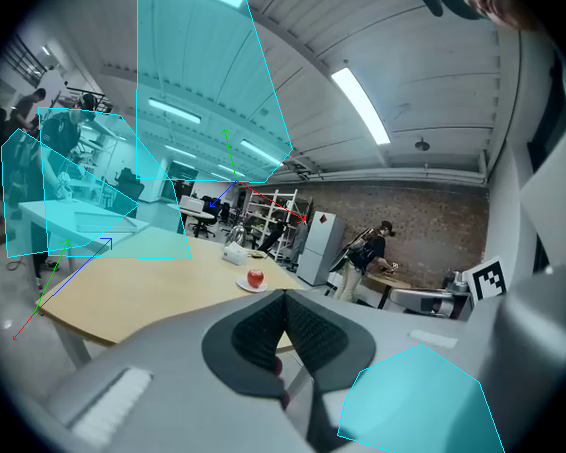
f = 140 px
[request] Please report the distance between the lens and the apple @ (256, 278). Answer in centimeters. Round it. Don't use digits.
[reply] sixty-two centimetres
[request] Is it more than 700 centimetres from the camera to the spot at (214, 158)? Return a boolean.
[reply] false
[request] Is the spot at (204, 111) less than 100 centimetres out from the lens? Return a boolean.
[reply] false
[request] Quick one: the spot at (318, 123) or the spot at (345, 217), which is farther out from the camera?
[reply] the spot at (345, 217)
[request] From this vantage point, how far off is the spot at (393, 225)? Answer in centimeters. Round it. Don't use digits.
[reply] two hundred twenty-seven centimetres
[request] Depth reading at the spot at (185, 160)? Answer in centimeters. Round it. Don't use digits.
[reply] four hundred forty-four centimetres
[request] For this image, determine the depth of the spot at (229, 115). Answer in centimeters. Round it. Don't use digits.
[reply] two hundred twenty-four centimetres
